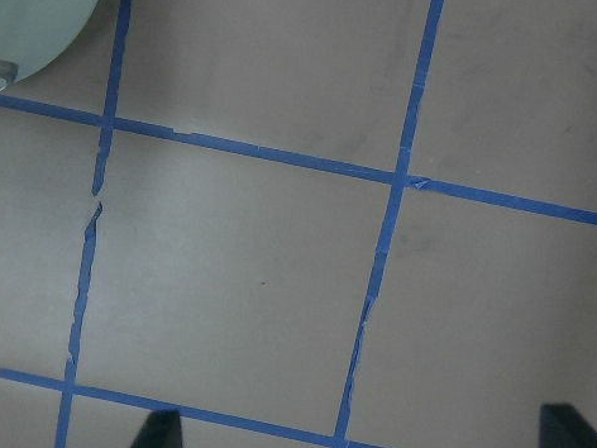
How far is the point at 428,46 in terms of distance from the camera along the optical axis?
18.12 inches

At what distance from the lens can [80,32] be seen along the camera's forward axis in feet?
1.56

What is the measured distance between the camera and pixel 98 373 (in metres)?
0.53

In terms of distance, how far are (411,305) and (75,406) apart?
31.2 centimetres

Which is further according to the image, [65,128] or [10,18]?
[65,128]

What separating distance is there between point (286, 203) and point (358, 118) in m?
0.09

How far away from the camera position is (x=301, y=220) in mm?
491

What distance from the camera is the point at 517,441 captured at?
0.51m

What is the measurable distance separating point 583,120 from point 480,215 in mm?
111

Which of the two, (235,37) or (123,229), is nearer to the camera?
(235,37)

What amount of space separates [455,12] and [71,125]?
32.6 centimetres

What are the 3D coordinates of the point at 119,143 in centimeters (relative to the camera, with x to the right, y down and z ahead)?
(-14.9, -6.7, 49.1)

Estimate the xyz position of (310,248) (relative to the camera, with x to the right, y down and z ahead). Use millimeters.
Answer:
(10, 21, 495)

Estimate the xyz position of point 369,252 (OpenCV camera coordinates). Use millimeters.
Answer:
(60, 24, 492)

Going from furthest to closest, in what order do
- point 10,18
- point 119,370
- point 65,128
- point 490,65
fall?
point 119,370 → point 65,128 → point 490,65 → point 10,18

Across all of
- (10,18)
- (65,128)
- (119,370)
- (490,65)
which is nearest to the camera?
(10,18)

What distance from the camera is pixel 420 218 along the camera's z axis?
48.4cm

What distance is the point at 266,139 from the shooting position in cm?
48.2

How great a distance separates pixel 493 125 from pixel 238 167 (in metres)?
0.21

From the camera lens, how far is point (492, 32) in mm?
455

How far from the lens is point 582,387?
1.636 ft

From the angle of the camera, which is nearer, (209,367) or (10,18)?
(10,18)

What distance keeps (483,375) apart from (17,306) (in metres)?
0.41
